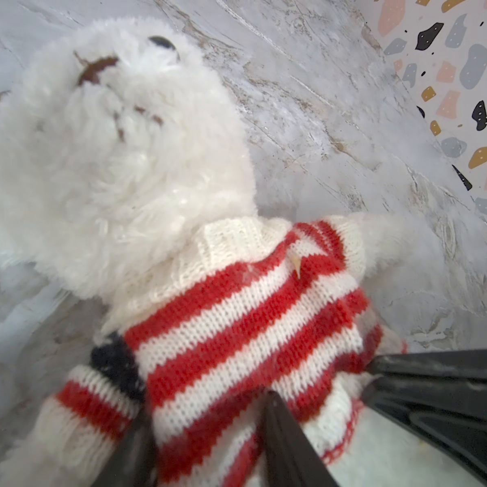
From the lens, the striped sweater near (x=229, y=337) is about 0.085 meters away.
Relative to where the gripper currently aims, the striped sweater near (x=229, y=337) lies 0.006 meters to the right and 0.028 meters up.
